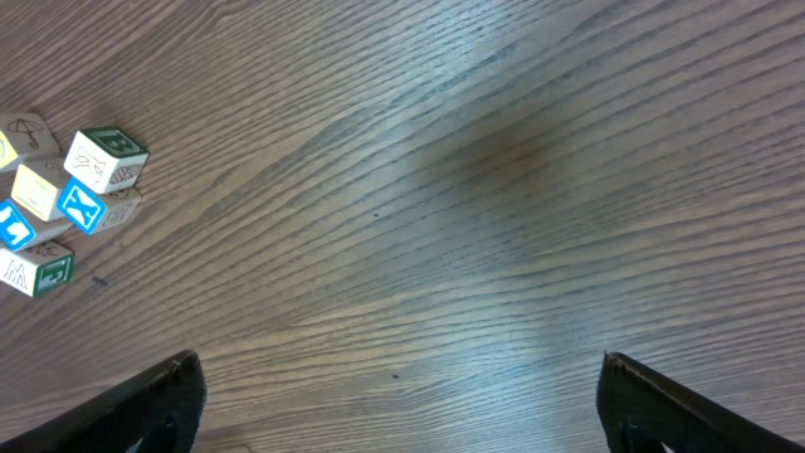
Operator: If the two vertical halves of the frame changed places, would the pale whitish block seen at (29, 144) be found to the left of the centre line?
Robot: no
Operator: If the hand sits mid-frame, which side of it, left or right, has less room to spare because of the pale whitish block seen at (29, 144)?
Robot: left
